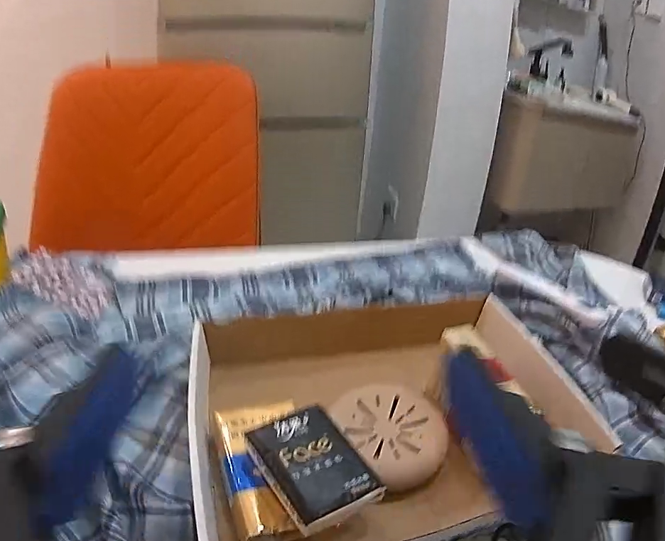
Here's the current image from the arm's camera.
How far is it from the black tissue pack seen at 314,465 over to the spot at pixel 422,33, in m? Approximately 1.309 meters.
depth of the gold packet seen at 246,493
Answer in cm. Approximately 20.1 centimeters.
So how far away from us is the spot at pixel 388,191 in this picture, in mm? Approximately 1571 millimeters.
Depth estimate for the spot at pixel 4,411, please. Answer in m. Approximately 0.186 meters.
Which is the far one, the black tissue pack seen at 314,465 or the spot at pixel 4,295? The spot at pixel 4,295.
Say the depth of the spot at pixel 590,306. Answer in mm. Approximately 362 millimeters.
